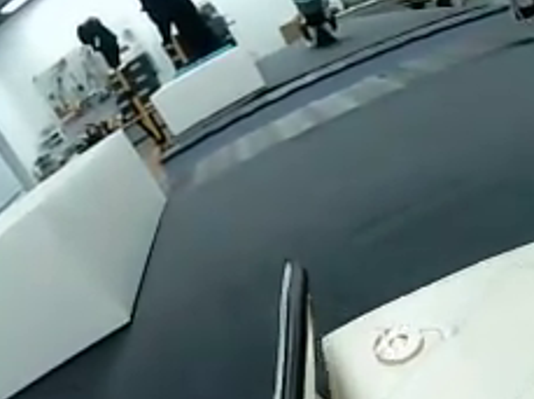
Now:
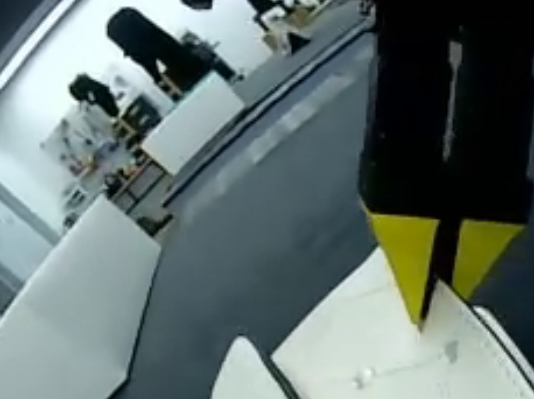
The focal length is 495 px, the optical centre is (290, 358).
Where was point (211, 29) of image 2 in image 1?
[232, 6]
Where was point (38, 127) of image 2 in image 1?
[35, 60]
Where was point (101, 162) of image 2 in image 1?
[87, 110]
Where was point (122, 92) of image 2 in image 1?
[127, 45]
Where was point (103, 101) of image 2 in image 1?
[107, 50]
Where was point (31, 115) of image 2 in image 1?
[31, 47]
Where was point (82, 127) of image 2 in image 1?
[79, 71]
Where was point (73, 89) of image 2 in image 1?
[81, 31]
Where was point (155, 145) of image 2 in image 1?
[163, 102]
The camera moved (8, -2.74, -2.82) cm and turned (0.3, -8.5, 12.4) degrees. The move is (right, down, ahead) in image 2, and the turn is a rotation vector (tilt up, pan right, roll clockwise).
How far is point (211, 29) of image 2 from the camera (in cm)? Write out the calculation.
Same point in image 1: (232, 6)
Lens distortion: too large to triangulate
Depth: about 435.6 cm
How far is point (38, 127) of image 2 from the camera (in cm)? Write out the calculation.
Same point in image 1: (35, 60)
Lens distortion: too large to triangulate
Depth: about 481.1 cm
